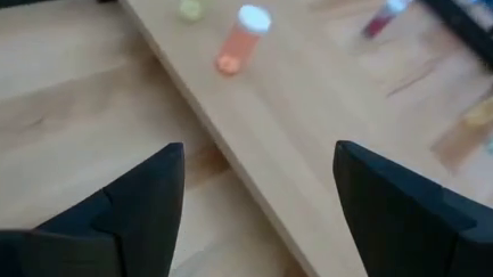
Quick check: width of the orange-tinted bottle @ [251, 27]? Approx. 2.3 cm
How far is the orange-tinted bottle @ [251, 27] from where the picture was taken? Approx. 28.4 cm
